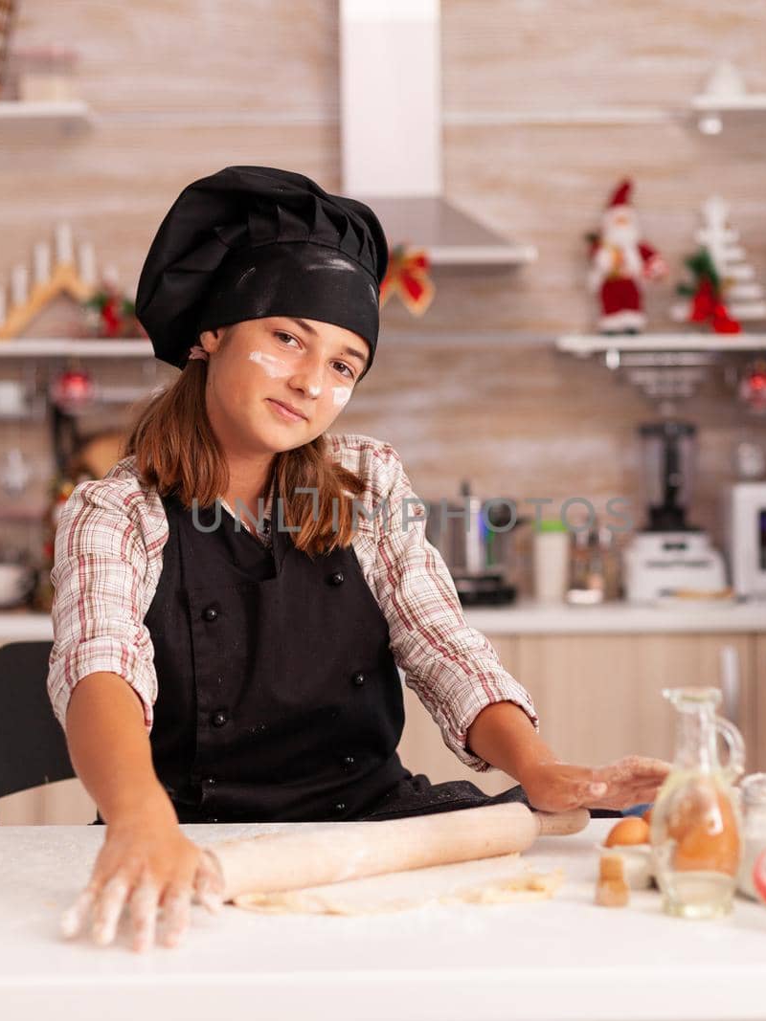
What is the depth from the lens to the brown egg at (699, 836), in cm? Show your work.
Opposite edges: (703, 785), (703, 872)
True span across the view ≈ 6.4 cm
Span in the image = 872 - 785 = 87 px
Focal length ≈ 1490 px
Depth = focal length * true span / span in the image = 1490 * 6.4 / 87 = 109.6 cm
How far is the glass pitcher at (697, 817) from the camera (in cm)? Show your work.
Opposite edges: (700, 688), (693, 918)
True span across the view ≈ 16.9 cm
Span in the image = sqrt((700 - 693)^2 + (918 - 688)^2) = 230 px
Depth = focal length * true span / span in the image = 1490 * 16.9 / 230 = 109.5 cm
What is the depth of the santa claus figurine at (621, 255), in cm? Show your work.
Opposite edges: (625, 177), (625, 333)
True span across the view ≈ 38.6 cm
Span in the image = 333 - 177 = 156 px
Depth = focal length * true span / span in the image = 1490 * 38.6 / 156 = 368.7 cm
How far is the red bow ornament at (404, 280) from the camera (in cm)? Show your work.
Opposite edges: (412, 245), (412, 314)
True span across the view ≈ 16.2 cm
Span in the image = 314 - 245 = 69 px
Depth = focal length * true span / span in the image = 1490 * 16.2 / 69 = 349.8 cm
